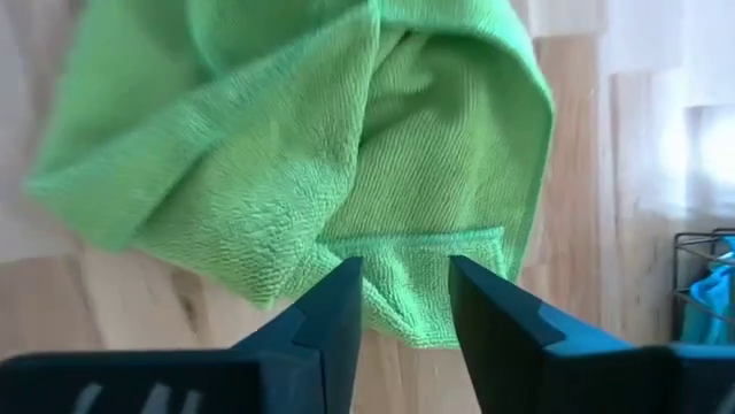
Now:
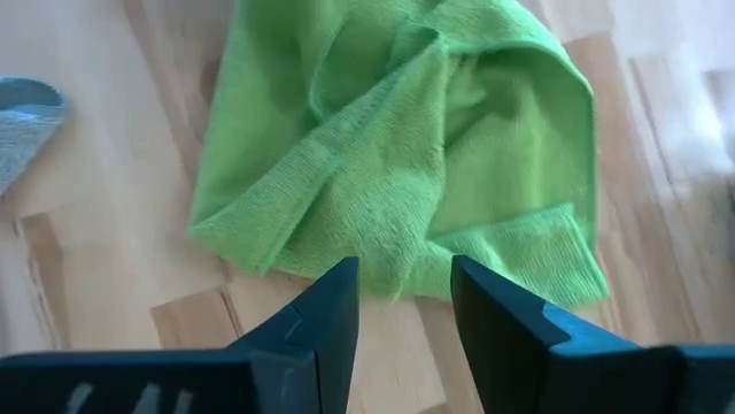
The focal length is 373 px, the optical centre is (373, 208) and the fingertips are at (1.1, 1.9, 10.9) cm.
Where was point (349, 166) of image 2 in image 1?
[234, 142]
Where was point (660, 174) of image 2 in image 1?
[609, 210]
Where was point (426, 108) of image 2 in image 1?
[344, 87]
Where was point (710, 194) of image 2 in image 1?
[653, 240]
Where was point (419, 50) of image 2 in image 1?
[343, 11]
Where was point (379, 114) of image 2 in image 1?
[279, 86]
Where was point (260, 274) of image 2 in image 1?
[112, 251]
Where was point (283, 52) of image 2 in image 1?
out of view
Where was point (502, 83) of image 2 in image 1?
[451, 74]
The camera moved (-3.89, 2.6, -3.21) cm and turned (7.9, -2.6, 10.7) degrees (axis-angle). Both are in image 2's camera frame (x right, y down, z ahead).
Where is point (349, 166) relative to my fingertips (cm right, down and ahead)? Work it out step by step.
Same point in image 1: (234, 142)
Lens distortion: small
Without the rotation = (234, 142) rotated by (-7.9, 2.6, -10.7) degrees = (249, 219)
Disparity in x = 249 − 349 = -100 px
Pixels from centre = 249 − 373 = -124 px
Depth = (focal length × move right − pixels from centre × move ahead) / disparity = (373 × (-3.89) − (-124) × (-3.21)) / (-100) = (-1450.97 − 398.04) / (-100) = -1849.01 / (-100) = 18.5 cm
Right of the camera = (x − centre x) × depth / focal length = (349 − 373) × 18.5 / 373 = -1.2 cm
Down from the camera = (y − centre y) × depth / focal length = (166 − 208) × 18.5 / 373 = -2.1 cm
From the fingertips = (right, down, depth) − fingertips = (-1.2, -2.1, 18.5) − (1.1, 1.9, 10.9) = (-2.3, -4.0, 7.6) cm
Would closing now pinch that exact spot? no
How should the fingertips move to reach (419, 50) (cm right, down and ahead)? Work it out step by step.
Same point in image 1: (343, 11)
Lens distortion: small
Without the rotation = (343, 11) rotated by (-7.9, 2.6, -10.7) degrees = (332, 80)
Disparity in x = 332 − 419 = -87 px
Pixels from centre = 332 − 373 = -41 px
Depth = (focal length × move right − pixels from centre × move ahead) / disparity = (373 × (-3.89) − (-41) × (-3.21)) / (-87) = (-1450.97 − 131.61) / (-87) = -1582.58 / (-87) = 18.2 cm
Right of the camera = (x − centre x) × depth / focal length = (419 − 373) × 18.2 / 373 = 2.2 cm
Down from the camera = (y − centre y) × depth / focal length = (50 − 208) × 18.2 / 373 = -7.7 cm
From the fingertips = (right, down, depth) − fingertips = (2.2, -7.7, 18.2) − (1.1, 1.9, 10.9) = (1.1, -9.6, 7.3) cm
Would closing now pinch that exact spot? no
